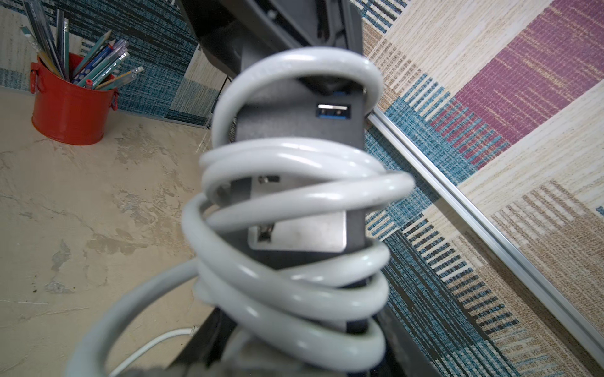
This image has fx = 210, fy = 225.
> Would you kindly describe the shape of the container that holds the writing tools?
It is roughly cylindrical, like a small bucket.
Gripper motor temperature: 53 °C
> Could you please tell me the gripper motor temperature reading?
53 °C
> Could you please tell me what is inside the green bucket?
The bucket is actually red, and it holds pens and pencils.
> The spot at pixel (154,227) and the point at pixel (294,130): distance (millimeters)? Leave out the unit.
412
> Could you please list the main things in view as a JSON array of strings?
["white coiled cable", "dark device with ports", "container of pens and pencils", "patterned fabric or carpet", "metallic strip", "beige surface"]
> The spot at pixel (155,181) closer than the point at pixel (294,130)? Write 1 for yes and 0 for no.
0
